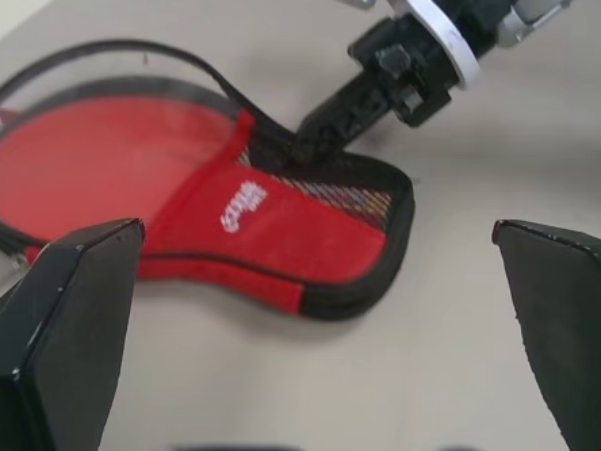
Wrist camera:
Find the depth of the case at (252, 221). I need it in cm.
About 29.0 centimetres.
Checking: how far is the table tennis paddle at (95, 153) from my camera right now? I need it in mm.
The camera is 340 millimetres from the table tennis paddle at (95, 153).
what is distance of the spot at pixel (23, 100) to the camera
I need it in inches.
Maybe 15.1 inches.
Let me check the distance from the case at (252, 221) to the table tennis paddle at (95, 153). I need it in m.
I'd say 0.126 metres.
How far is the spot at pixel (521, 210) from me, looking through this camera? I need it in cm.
That's 31.0 centimetres.
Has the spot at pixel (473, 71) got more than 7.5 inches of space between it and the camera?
yes
